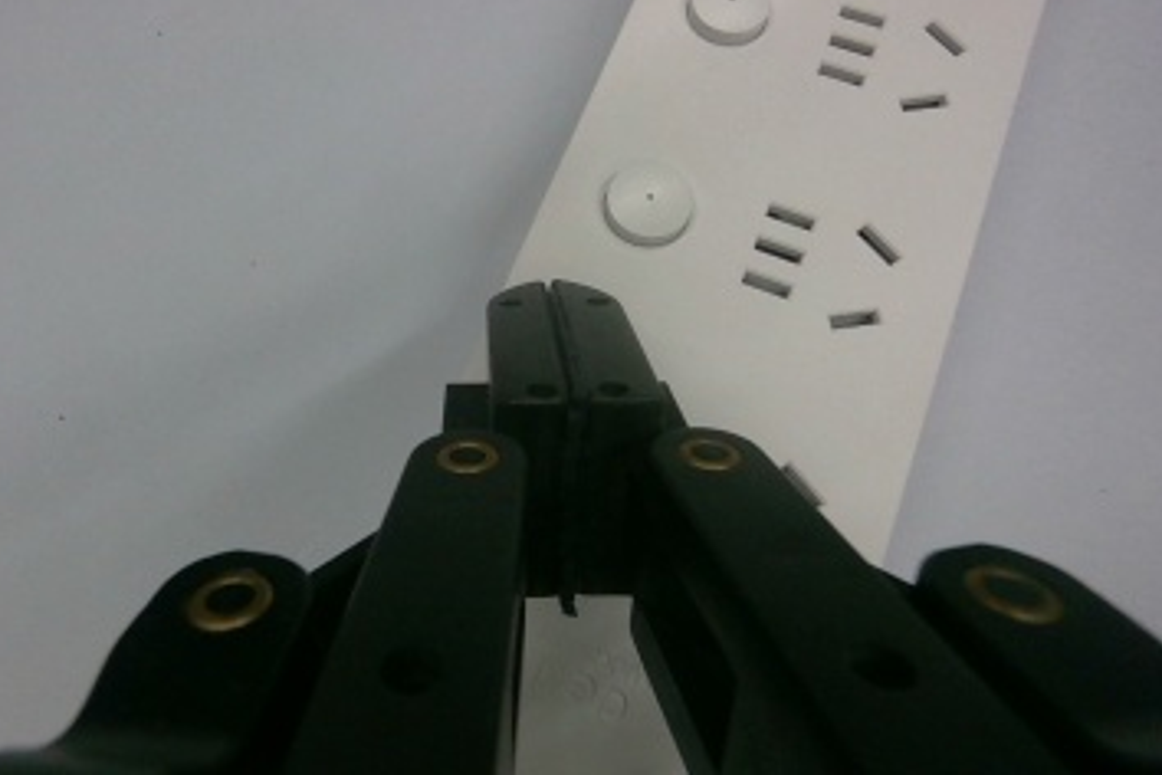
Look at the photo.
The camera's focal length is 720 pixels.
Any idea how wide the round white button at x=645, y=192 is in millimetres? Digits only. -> 14
